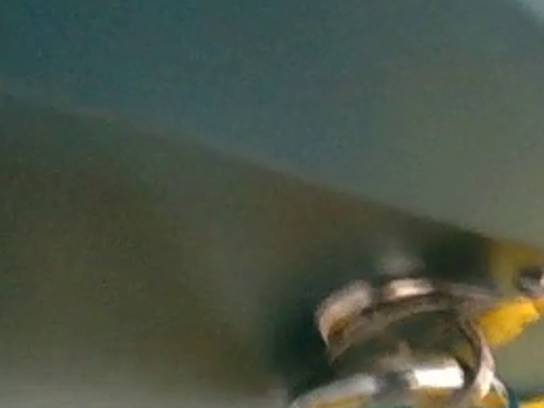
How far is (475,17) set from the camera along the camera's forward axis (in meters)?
0.044

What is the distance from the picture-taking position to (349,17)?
4.3 cm

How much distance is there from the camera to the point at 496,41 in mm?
45

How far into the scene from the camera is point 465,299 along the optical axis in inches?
3.08

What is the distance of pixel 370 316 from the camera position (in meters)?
0.078
